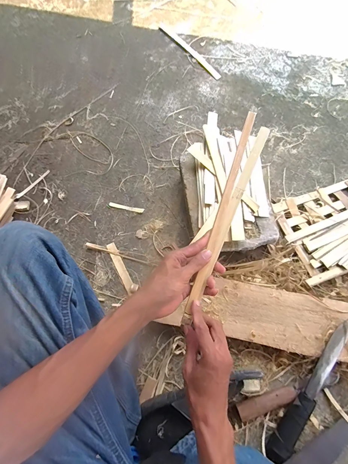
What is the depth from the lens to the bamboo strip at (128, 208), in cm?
76.1
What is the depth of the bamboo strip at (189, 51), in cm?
96.7
